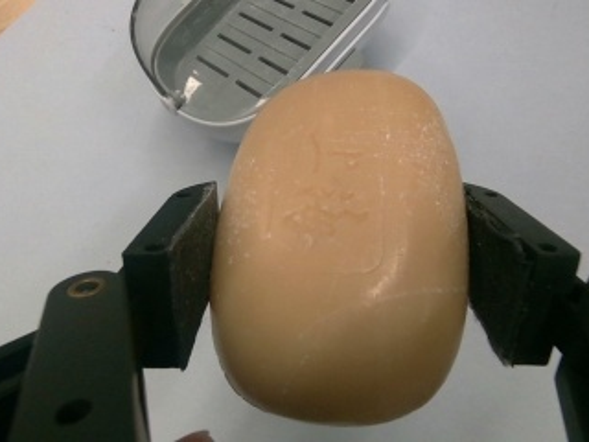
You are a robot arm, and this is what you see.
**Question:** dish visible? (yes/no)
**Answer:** yes

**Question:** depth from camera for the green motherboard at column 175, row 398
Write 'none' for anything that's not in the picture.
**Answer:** none

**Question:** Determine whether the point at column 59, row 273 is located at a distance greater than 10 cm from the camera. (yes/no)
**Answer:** yes

